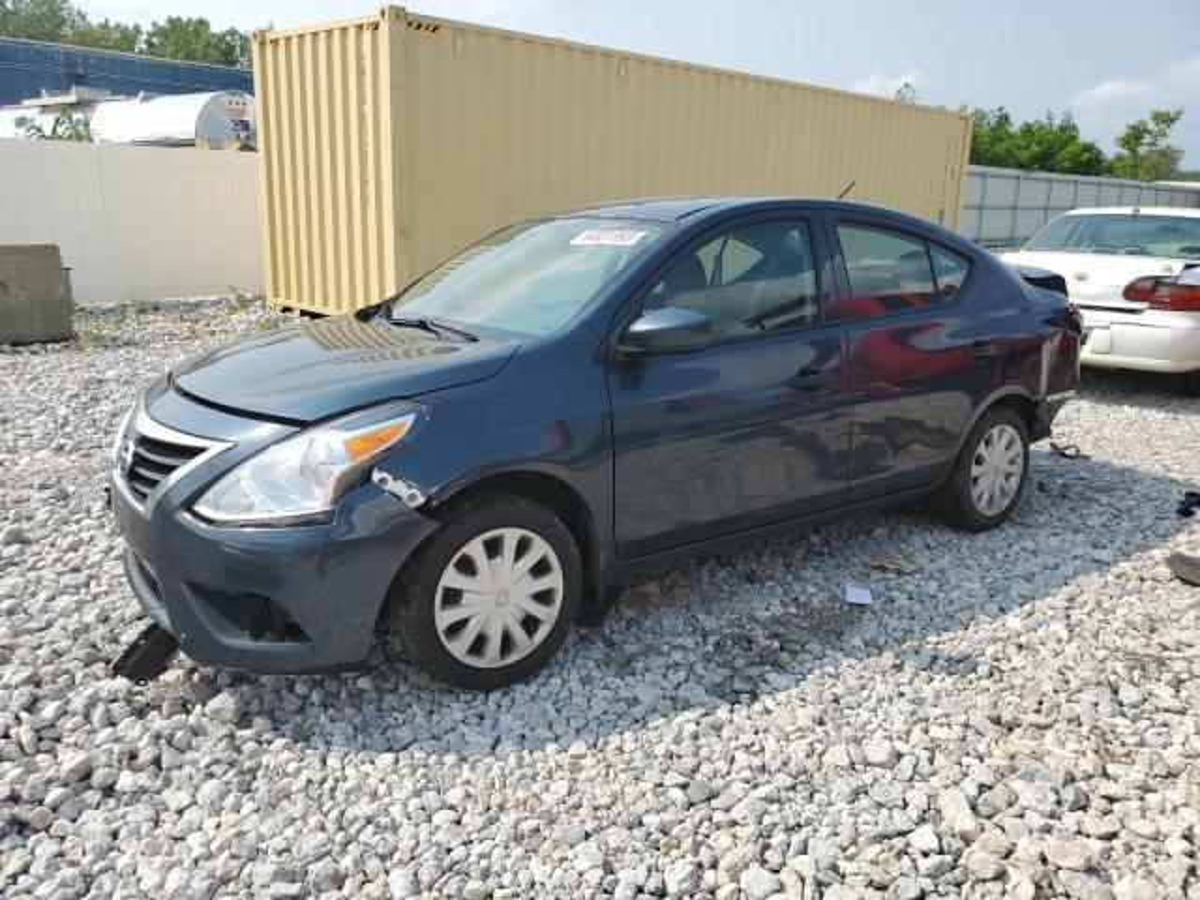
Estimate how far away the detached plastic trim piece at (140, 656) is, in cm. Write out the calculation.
Opposite edges: (160, 626), (114, 676)
True size: about 23.6 cm
Size in pixels = sqrt((160 - 114)^2 + (676 - 626)^2) = 68 px
Focal length: about 1010 px
Depth = focal length * true size / size in pixels = 1010 * 23.6 / 68 = 350.5 cm
